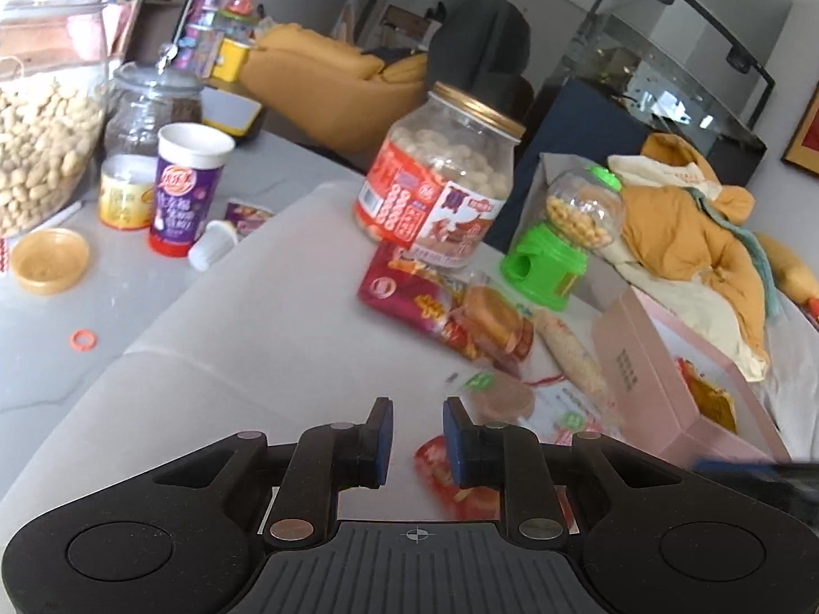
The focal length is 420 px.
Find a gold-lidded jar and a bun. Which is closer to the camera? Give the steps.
Gold-lidded jar: pixel (442, 175), depth ≈ 31.1 cm
Bun: pixel (496, 318), depth ≈ 28.1 cm
Compare the depths: 28.1 < 31.1
Closer: bun
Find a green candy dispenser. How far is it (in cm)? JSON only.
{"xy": [561, 237], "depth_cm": 39.6}
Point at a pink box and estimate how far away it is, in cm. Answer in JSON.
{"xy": [640, 367], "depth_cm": 31.0}
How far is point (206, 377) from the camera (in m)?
0.170
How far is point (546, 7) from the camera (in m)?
3.803
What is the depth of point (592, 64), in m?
1.450
